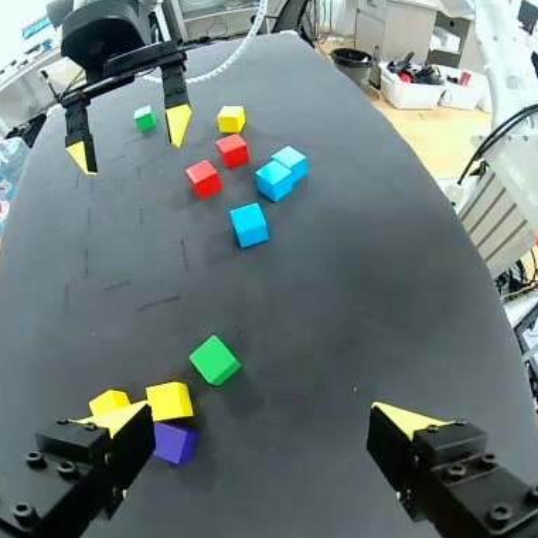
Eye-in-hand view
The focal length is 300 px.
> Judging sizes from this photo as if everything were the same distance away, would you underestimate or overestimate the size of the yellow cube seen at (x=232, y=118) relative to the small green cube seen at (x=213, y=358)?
underestimate
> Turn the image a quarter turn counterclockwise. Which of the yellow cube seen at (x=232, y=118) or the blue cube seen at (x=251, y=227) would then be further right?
the blue cube
